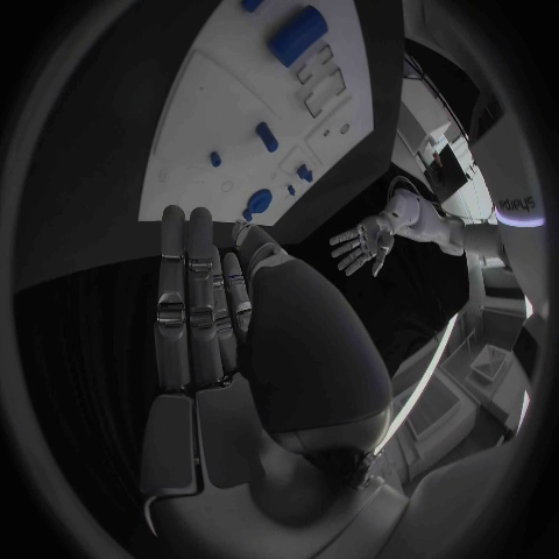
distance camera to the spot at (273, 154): 25 centimeters
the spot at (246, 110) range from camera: 15 centimeters
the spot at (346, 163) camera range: 39 centimeters
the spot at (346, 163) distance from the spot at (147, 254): 55 centimeters
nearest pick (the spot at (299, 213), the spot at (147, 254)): the spot at (147, 254)
